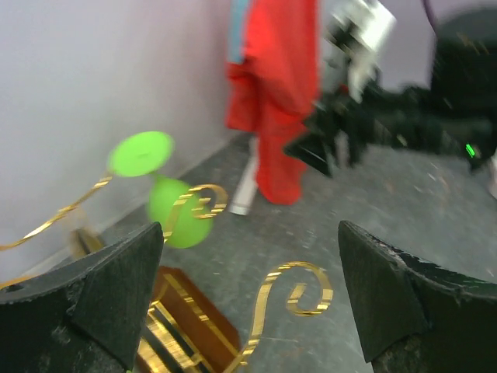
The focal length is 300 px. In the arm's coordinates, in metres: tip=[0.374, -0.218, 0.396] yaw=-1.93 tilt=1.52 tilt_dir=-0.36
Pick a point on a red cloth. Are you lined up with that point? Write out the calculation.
Red cloth: at (275, 79)
Spot straight below the gripper: (276, 350)
Error right in the image ≈ 0.023 m
Error up in the image ≈ 0.230 m
Image right, in the arm's axes = (cos(yaw), sin(yaw)) = (cos(-1.93), sin(-1.93)) = (-0.352, -0.936)
Image up, in the arm's axes = (-sin(yaw), cos(yaw)) = (0.936, -0.352)
Move = error right * image right + error up * image up = 0.023 * (-0.352, -0.936) + 0.230 * (0.936, -0.352) = (0.207, -0.102) m
Target = tip + move = (0.374, -0.218) + (0.207, -0.102) = (0.581, -0.320) m
Distance to move = sqrt(0.207^2 + (-0.102)^2) = 0.231 m
Lined up (within 0.02 m)? 0.231 >= 0.02, so no
